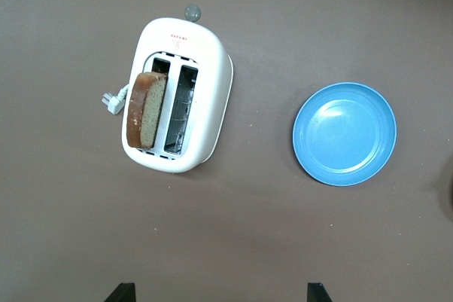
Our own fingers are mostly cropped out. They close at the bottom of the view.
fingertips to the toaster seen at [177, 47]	0.355 m.
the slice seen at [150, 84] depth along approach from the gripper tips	0.217 m.
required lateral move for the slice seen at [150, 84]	Left.
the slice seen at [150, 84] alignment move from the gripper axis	Left 0.104 m; up 0.162 m.
